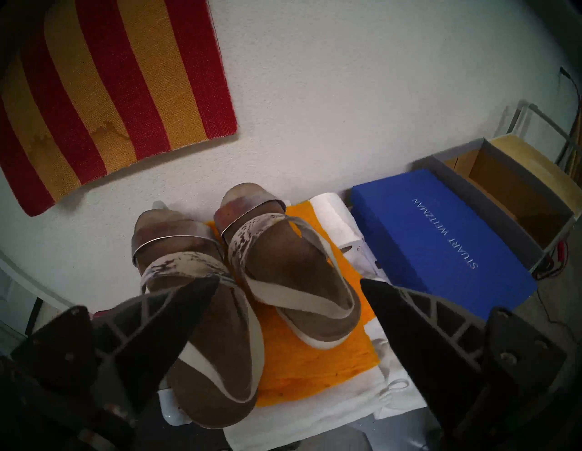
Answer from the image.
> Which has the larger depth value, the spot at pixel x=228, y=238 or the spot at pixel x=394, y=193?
The spot at pixel x=394, y=193.
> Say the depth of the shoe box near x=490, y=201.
321 mm.
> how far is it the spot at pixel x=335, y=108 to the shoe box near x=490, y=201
303 mm.
